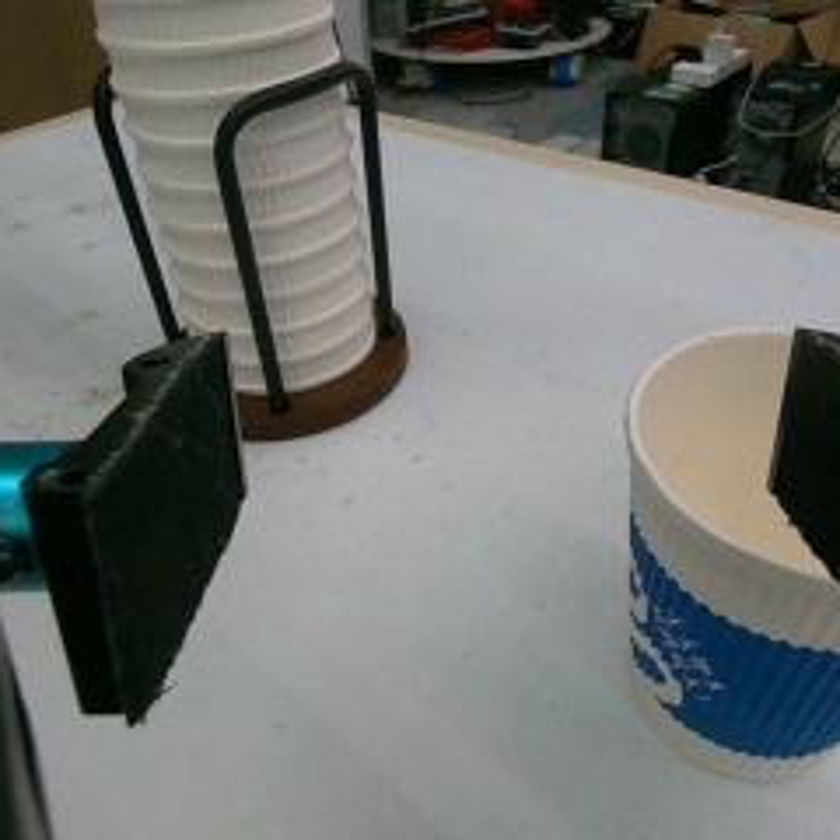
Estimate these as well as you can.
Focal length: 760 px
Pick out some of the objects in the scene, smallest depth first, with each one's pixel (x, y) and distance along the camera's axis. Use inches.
1. white ribbed cup: [176, 68]; 8.9 in
2. black wire cup holder: [274, 414]; 11.6 in
3. black electronic box: [656, 124]; 61.1 in
4. white power adapter: [719, 50]; 63.3 in

